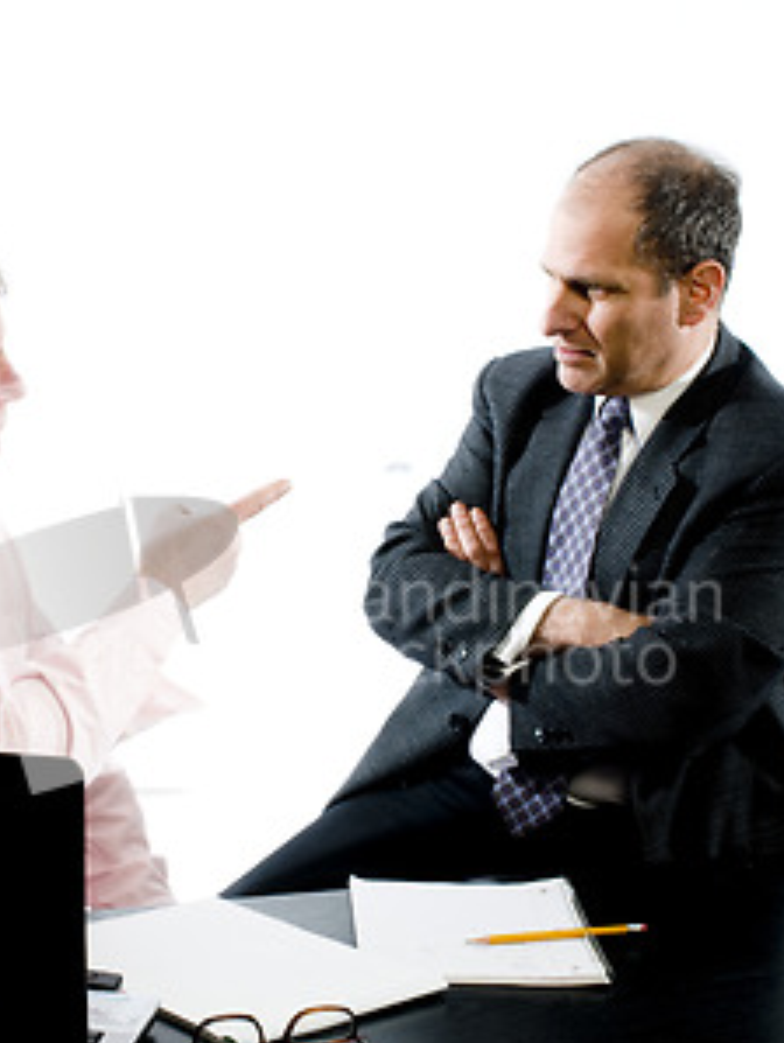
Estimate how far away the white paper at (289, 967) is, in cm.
135.6
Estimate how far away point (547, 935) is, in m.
1.43
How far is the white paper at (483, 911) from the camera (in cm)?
147.3
